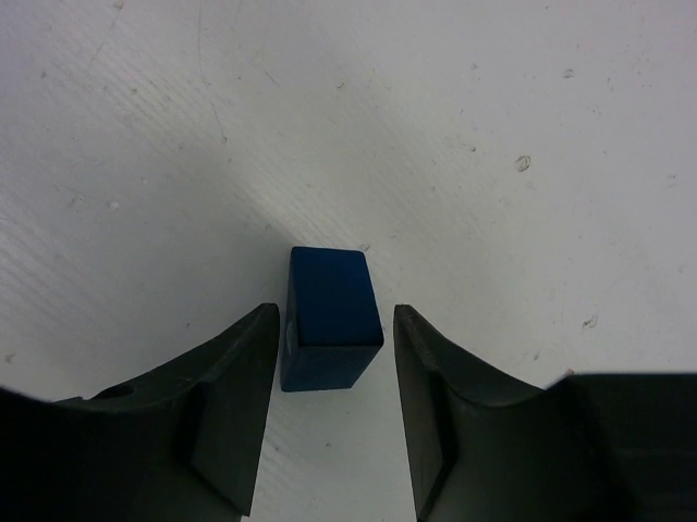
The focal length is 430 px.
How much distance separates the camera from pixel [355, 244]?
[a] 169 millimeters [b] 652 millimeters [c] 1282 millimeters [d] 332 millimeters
a
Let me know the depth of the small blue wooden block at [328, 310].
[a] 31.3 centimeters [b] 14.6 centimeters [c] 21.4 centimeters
b
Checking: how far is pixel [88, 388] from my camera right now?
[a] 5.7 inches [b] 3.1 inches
a
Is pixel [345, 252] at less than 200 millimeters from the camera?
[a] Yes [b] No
a
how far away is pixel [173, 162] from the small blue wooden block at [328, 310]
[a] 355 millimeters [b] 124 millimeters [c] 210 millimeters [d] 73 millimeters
d
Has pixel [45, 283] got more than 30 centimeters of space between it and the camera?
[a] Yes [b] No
b
